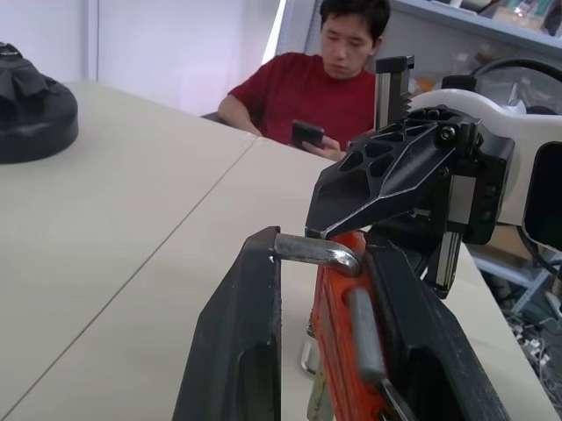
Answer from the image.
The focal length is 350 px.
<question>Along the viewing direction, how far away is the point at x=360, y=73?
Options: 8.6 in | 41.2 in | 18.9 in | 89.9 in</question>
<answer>41.2 in</answer>
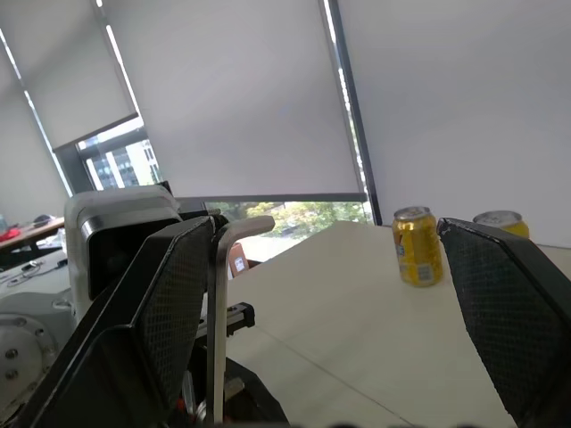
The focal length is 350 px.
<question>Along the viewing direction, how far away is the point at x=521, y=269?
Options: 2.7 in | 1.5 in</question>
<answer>2.7 in</answer>
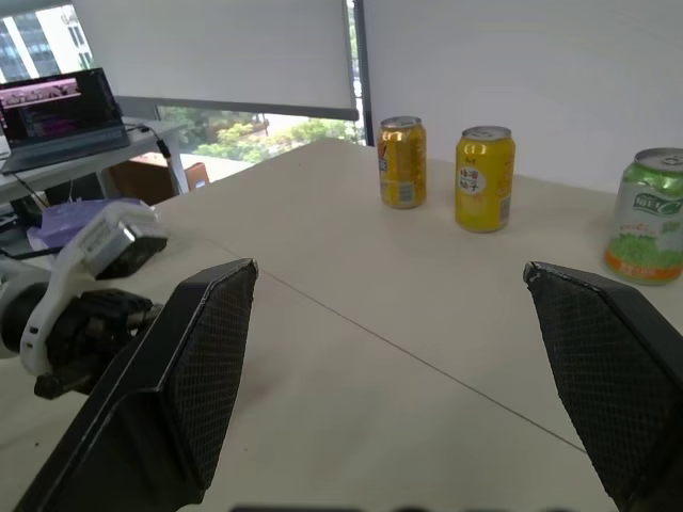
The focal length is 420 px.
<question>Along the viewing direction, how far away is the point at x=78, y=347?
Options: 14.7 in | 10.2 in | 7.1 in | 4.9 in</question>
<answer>10.2 in</answer>
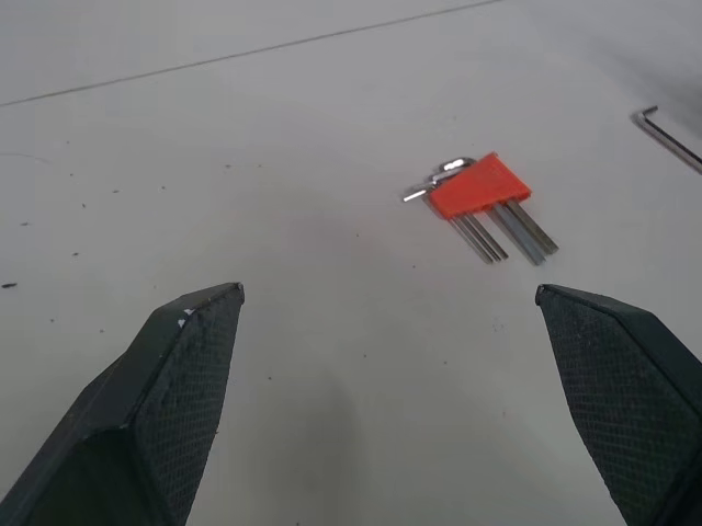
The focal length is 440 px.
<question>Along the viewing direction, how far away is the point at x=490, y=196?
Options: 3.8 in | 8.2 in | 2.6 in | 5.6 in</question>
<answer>8.2 in</answer>
